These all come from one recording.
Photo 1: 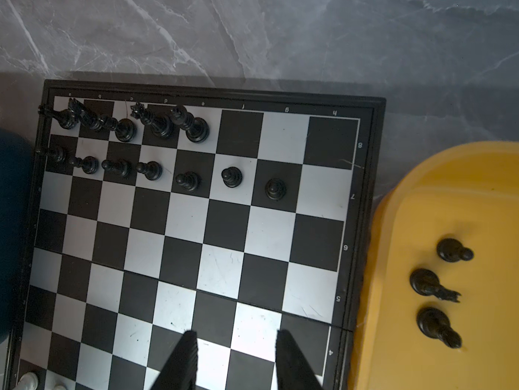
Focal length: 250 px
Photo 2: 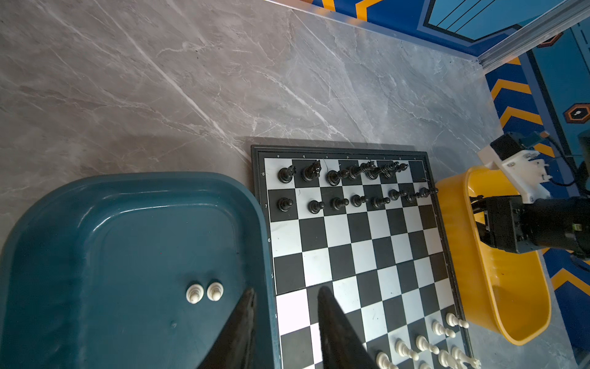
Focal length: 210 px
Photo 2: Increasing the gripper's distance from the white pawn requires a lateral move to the left.
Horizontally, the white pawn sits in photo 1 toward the left.
